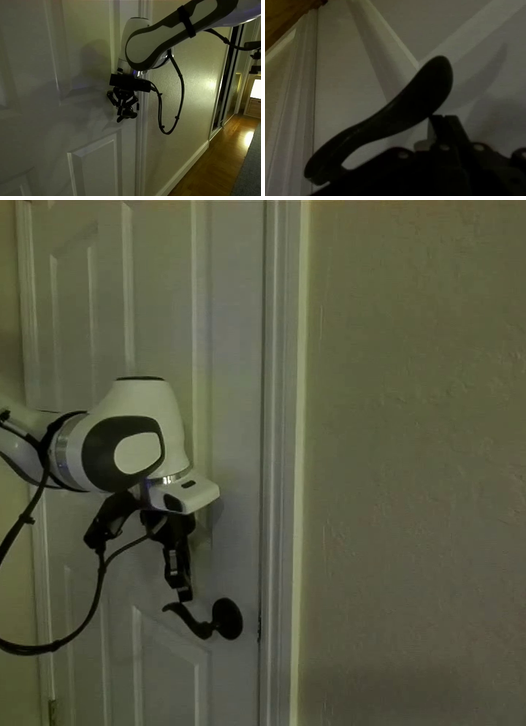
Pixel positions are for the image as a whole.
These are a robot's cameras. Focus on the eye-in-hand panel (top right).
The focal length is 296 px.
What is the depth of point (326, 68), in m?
0.508
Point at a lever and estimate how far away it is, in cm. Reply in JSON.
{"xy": [390, 116], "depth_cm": 15.9}
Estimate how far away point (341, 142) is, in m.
0.177
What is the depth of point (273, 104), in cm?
56.3
